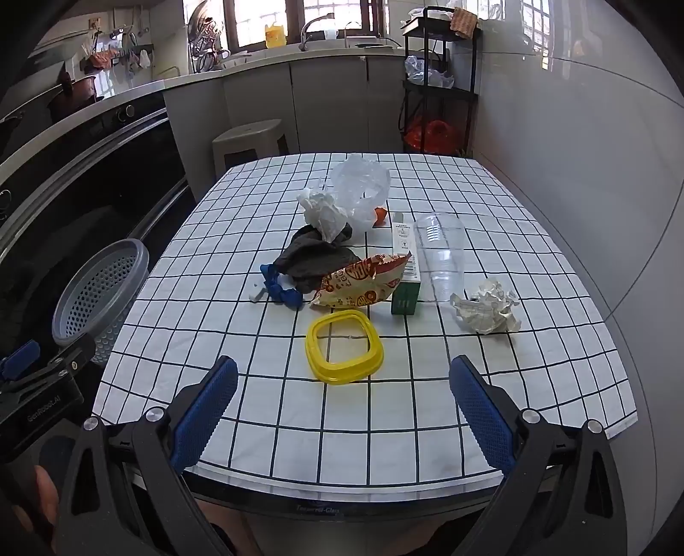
the dark crumpled rag near 312,261 depth from viewpoint	30.7 centimetres
the blue-and-white scrap near 280,291 depth value	28.8 centimetres
pixel 175,211 depth beyond the table near 556,364	55.6 centimetres
